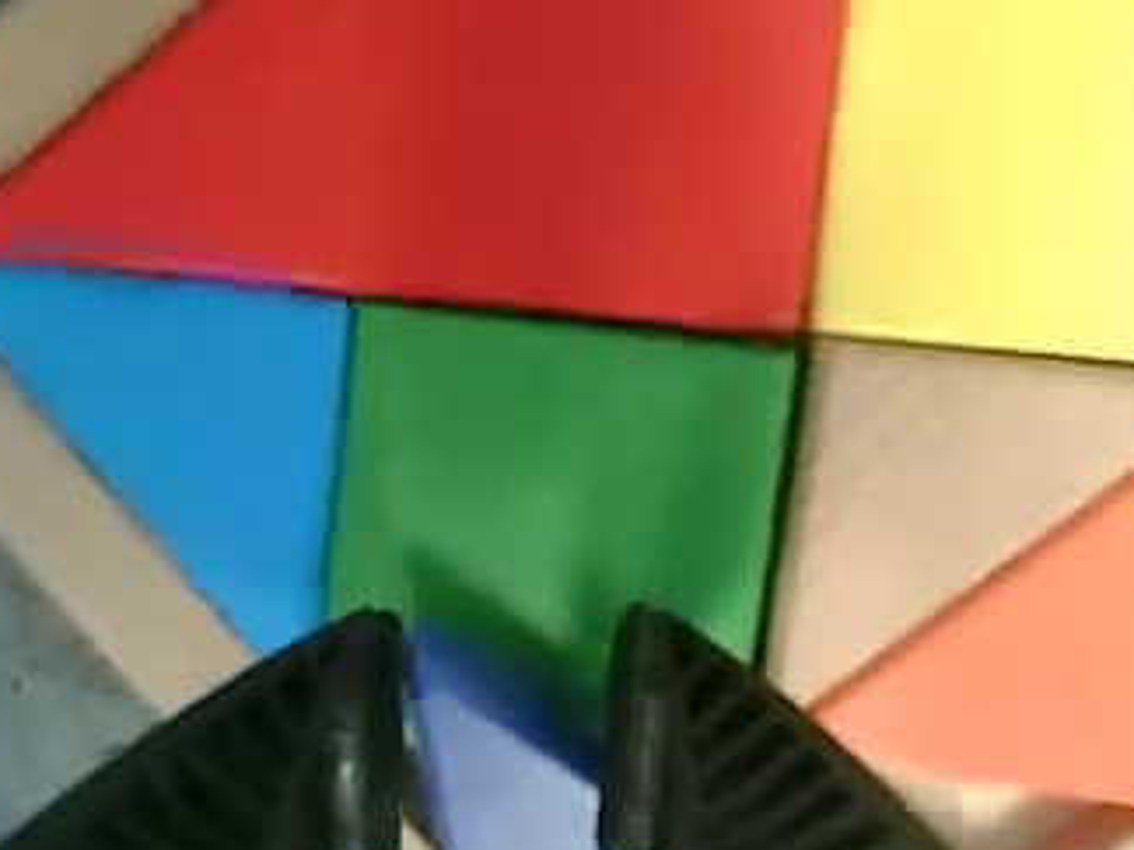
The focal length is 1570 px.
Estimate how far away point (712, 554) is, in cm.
13.0
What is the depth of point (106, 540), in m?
0.132
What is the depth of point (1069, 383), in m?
0.129
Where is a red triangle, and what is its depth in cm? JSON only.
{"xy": [523, 75], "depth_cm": 12.2}
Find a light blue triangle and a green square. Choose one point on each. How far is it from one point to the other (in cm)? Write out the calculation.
Light blue triangle: at (190, 390), depth ≈ 12.9 cm
Green square: at (547, 477), depth ≈ 12.9 cm
Difference in the image plane ≈ 3.0 cm
Depth difference = 12.9 - 12.9 = 0.0 cm
Straight-line distance = √(difference in the image plane² + depth difference²) = √(3.0² + 0.0²) = 3.0 cm
